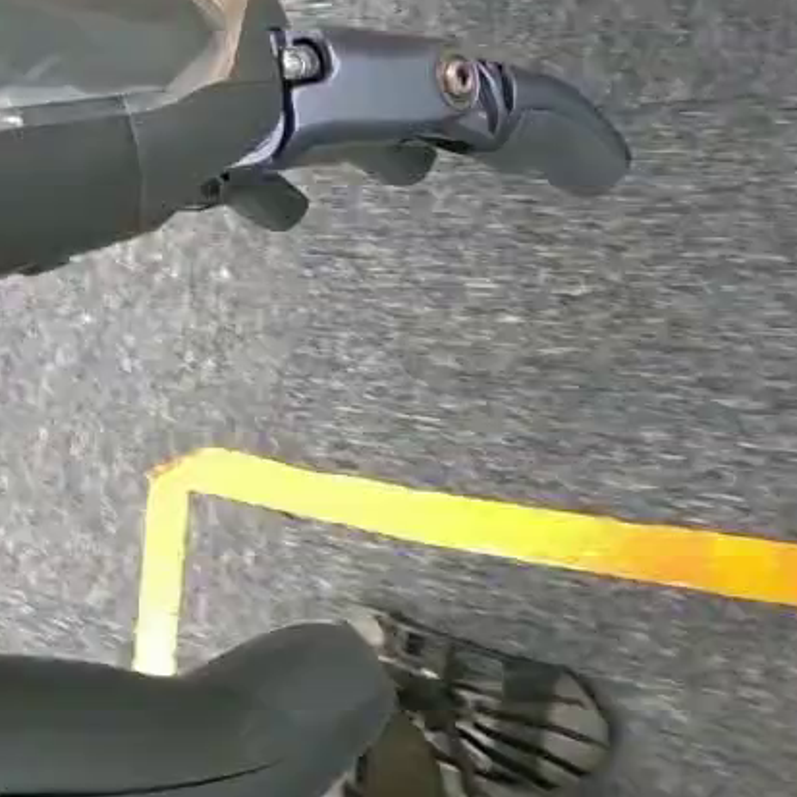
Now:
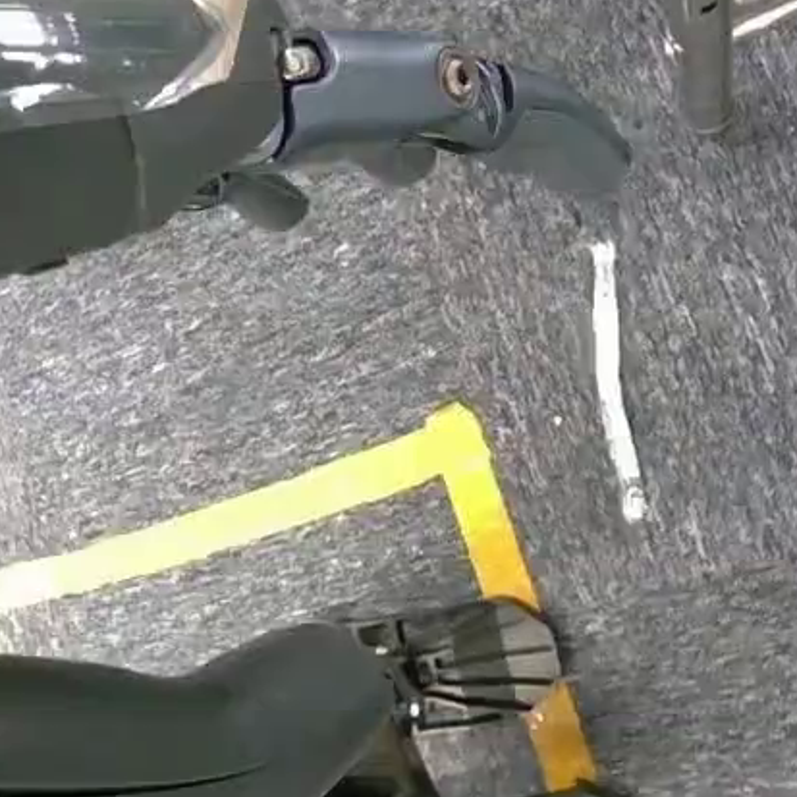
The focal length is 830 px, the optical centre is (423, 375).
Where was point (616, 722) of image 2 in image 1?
out of view
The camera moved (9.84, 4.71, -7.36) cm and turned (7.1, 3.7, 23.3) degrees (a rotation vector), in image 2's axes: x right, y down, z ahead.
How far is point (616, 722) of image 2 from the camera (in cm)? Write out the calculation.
Same point in image 1: out of view, so can't triangulate
Estimated depth ≈ 59.5 cm
